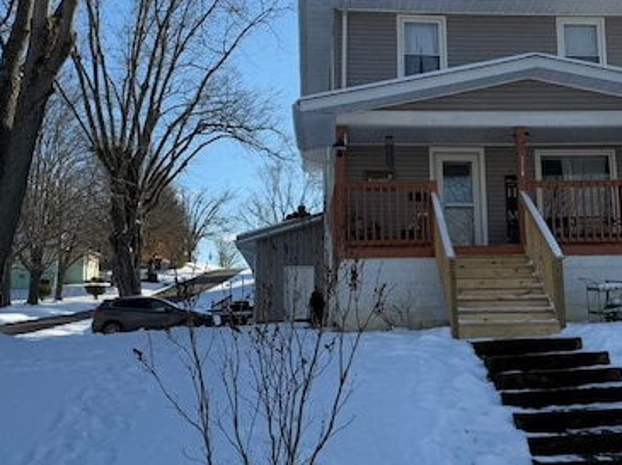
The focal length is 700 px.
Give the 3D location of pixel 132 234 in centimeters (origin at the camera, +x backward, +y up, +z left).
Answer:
(-2431, -5, 592)

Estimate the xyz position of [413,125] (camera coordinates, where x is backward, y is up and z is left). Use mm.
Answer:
(-11811, 1841, -1760)

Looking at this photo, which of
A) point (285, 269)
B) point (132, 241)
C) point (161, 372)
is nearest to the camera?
point (161, 372)

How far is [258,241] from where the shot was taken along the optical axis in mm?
21699

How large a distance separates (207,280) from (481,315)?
4429 cm

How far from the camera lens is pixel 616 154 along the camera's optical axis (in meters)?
13.6

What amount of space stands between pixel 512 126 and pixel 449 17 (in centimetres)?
439

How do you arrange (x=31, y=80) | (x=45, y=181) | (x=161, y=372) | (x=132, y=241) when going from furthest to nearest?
(x=45, y=181)
(x=132, y=241)
(x=31, y=80)
(x=161, y=372)

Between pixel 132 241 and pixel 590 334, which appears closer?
pixel 590 334

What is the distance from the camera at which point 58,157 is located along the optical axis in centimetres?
3877

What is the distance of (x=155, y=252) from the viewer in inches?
2655

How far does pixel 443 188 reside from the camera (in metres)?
13.8

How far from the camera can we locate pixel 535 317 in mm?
8987

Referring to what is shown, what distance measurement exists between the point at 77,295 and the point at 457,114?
156ft

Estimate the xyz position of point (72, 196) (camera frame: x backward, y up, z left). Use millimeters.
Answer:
(-39813, 1961, 12821)

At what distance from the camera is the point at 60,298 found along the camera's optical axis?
4793cm

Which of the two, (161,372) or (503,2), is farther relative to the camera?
(503,2)

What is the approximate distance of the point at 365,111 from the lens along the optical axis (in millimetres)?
11776

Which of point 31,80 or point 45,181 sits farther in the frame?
point 45,181

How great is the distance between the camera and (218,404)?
6818 millimetres

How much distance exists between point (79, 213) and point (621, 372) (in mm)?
38472

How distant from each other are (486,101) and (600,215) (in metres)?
2.79

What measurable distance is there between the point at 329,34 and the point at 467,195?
542cm
